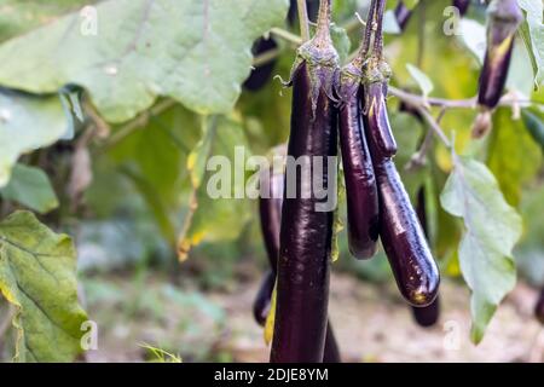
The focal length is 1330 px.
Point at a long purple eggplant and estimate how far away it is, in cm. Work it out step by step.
Pixel: (395, 198)
Endpoints: (369, 61), (420, 305)
Size in pixels = sqrt((420 - 369)^2 + (305 - 61)^2) = 249 px
Real size: about 17.7 cm
Distance from the camera = focal length * real size / size in pixels = 1330 * 17.7 / 249 = 94.5 cm
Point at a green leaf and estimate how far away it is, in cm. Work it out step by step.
Pixel: (481, 237)
Endpoints: (472, 160), (479, 341)
Size in pixels = sqrt((479 - 472)^2 + (341 - 160)^2) = 181 px
Real size: about 16.1 cm
Distance from the camera = focal length * real size / size in pixels = 1330 * 16.1 / 181 = 118.3 cm
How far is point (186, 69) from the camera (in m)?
0.923
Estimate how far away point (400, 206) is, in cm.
94.4
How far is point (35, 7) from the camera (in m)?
0.925
